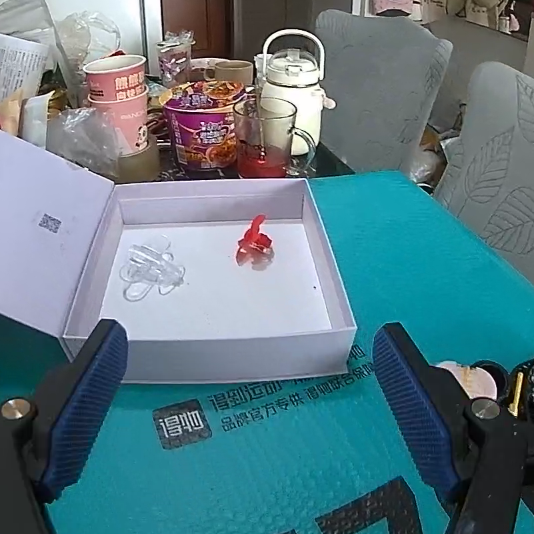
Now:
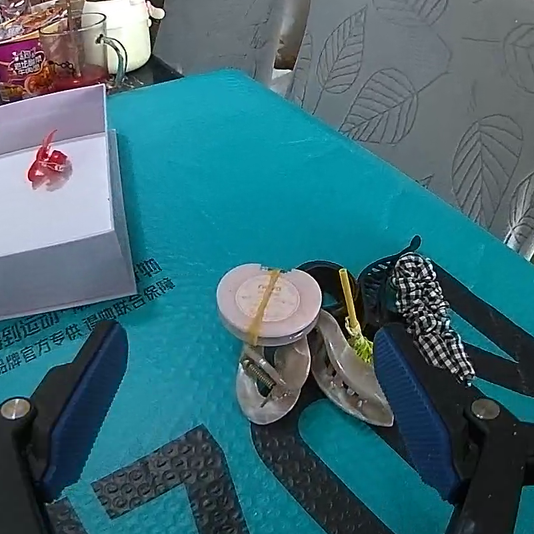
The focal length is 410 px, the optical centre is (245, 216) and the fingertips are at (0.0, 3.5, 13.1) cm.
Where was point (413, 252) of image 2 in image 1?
out of view
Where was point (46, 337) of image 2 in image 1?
[271, 401]
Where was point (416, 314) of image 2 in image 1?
out of view
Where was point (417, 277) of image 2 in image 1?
out of view
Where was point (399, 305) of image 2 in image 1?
out of view
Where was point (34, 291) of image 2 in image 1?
[270, 365]
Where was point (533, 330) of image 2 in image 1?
out of view
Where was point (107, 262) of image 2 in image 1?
[341, 350]
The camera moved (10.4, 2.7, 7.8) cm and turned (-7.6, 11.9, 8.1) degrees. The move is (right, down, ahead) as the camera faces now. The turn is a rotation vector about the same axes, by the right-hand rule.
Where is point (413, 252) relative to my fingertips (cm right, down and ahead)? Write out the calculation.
In image 1: out of view, so can't triangulate
Depth by eye ~ 28.0 cm
Right of the camera ~ 12.2 cm
Down from the camera ~ 2.6 cm
From the fingertips = (right, down, depth) - fingertips = (12.2, 2.6, 28.0) - (0.0, 3.5, 13.1) = (12.2, -0.9, 14.9) cm
Would the fingertips close on that exact spot? no
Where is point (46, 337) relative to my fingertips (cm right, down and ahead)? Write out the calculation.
In image 1: (271, 401)
Lens distortion: too large to triangulate
Depth by eye ~ 23.4 cm
Right of the camera ~ -12.9 cm
Down from the camera ~ 7.8 cm
From the fingertips = (right, down, depth) - fingertips = (-12.9, 7.8, 23.4) - (0.0, 3.5, 13.1) = (-12.9, 4.3, 10.3) cm
Would the fingertips close on that exact spot? no
